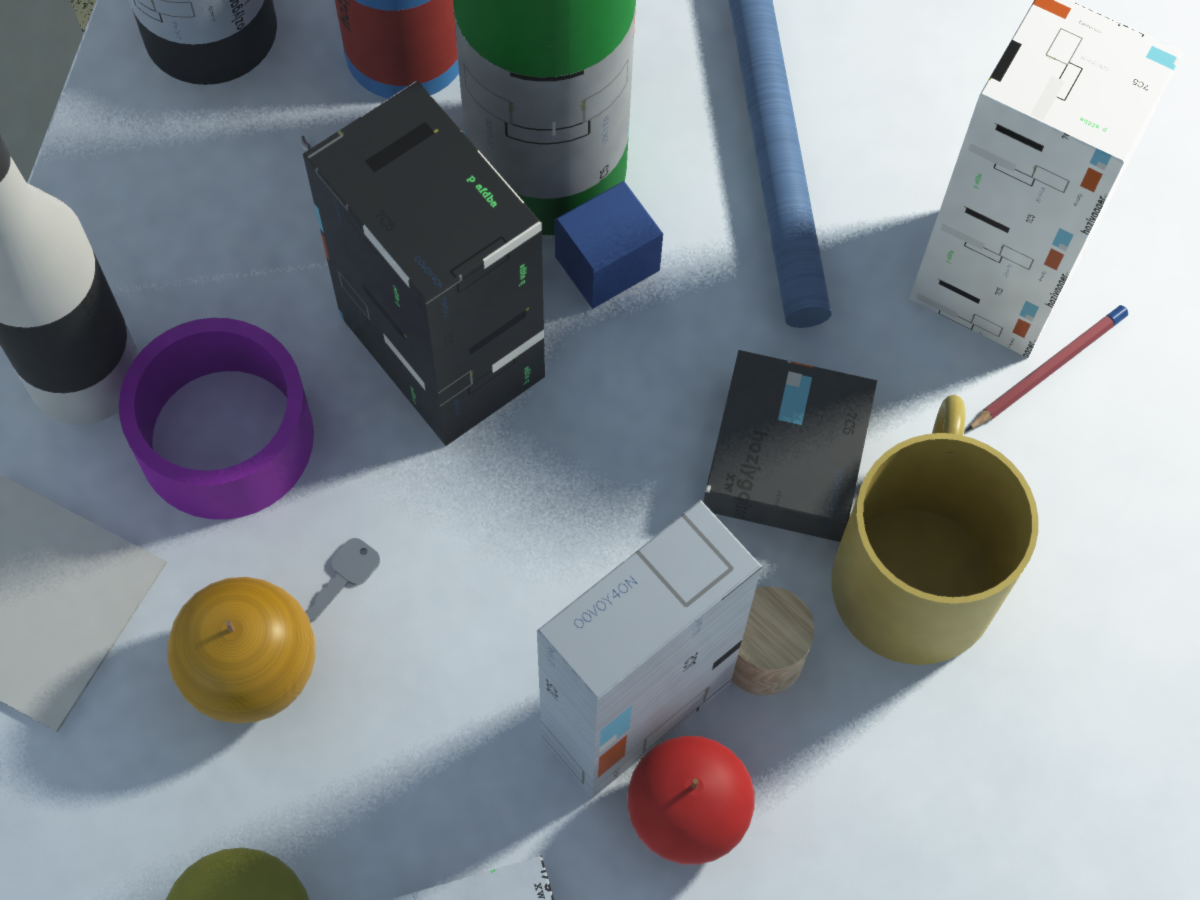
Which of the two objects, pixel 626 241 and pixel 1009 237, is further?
pixel 626 241

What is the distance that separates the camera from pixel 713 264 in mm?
1099

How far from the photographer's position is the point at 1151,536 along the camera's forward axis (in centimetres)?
104.2

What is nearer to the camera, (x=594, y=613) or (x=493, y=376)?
(x=594, y=613)

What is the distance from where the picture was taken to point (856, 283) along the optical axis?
1.096m

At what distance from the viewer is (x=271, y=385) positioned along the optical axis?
106.7 cm

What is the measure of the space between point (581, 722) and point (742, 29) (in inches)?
17.38

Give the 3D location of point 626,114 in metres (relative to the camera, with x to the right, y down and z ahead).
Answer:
(0.014, -0.173, 1.047)

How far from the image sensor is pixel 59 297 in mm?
938

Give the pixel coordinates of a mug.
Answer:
(933, 543)

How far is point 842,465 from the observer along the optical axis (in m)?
1.024

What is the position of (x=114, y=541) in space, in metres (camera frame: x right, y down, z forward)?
(-0.246, 0.046, 1.029)

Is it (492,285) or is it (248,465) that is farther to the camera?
(248,465)

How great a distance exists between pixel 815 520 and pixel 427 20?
1.095 ft

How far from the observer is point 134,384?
1014mm

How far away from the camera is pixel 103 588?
1019 mm

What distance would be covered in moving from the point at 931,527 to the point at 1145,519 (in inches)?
4.41

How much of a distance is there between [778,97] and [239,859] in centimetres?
49.8
